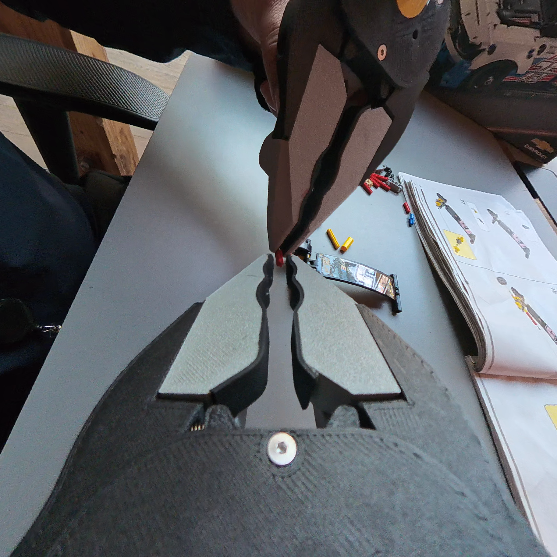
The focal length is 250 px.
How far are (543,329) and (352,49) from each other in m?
0.313

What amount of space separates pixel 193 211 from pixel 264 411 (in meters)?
0.181

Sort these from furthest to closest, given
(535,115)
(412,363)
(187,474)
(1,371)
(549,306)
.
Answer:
(535,115) → (549,306) → (1,371) → (412,363) → (187,474)

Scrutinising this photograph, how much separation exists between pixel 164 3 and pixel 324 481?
30.4 cm

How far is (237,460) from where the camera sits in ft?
0.157

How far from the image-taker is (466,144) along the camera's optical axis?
44.5cm

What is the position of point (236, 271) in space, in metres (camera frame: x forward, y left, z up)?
(0.213, 0.036, 0.007)

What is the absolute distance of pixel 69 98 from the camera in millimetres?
279

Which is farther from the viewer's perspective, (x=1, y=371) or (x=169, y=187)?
(x=169, y=187)

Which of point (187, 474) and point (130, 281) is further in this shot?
point (130, 281)

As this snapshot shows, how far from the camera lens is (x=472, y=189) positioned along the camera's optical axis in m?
0.376

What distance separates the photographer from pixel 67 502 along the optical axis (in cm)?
4.6

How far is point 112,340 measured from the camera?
166 millimetres

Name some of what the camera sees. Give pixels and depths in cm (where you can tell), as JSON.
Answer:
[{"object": "black mesh chair armrest", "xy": [83, 79]}, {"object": "plain grey desk", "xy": [178, 209], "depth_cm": 22.9}]

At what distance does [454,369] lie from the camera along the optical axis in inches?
8.60

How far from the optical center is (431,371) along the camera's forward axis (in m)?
0.070

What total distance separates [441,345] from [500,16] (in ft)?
1.880

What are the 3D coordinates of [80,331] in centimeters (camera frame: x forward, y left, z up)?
(16.4, 13.1, -3.5)
